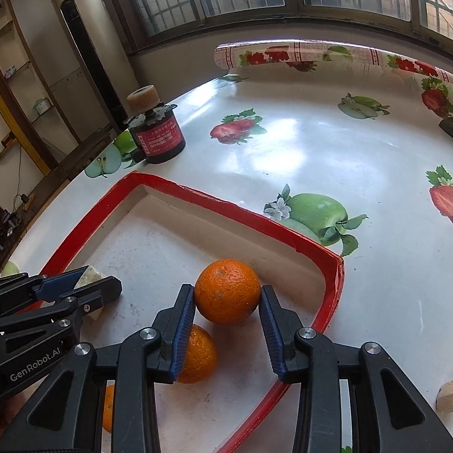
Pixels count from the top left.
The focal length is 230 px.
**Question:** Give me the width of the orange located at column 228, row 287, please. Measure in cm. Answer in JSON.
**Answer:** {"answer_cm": 3}

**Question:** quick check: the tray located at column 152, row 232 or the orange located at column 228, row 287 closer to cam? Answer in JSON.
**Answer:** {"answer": "orange"}

